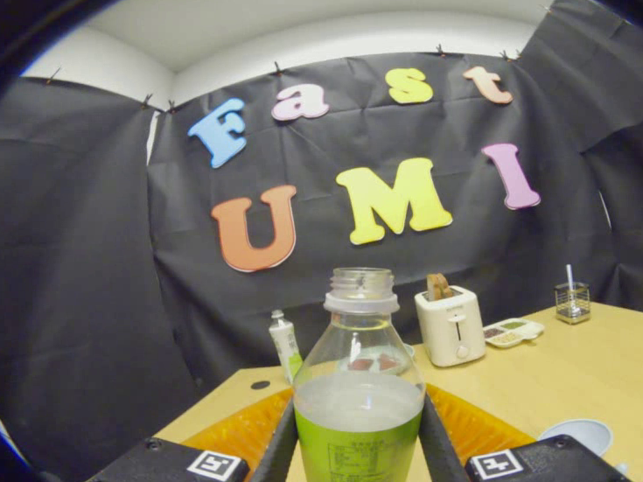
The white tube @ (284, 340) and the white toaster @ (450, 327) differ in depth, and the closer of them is the white toaster.
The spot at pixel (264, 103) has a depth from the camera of 107.7cm.
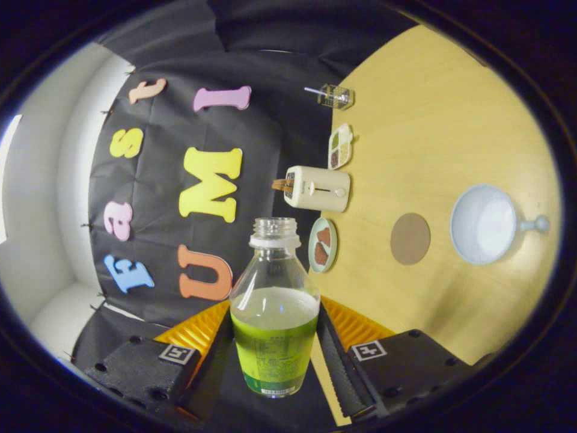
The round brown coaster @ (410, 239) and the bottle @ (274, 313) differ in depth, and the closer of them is the bottle.
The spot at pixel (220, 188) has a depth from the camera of 80.5cm.
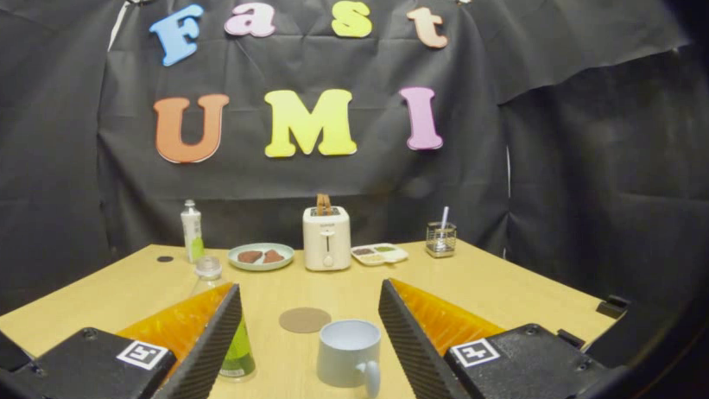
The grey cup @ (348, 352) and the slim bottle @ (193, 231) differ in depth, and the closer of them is the grey cup.
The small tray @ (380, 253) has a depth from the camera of 83.9cm.
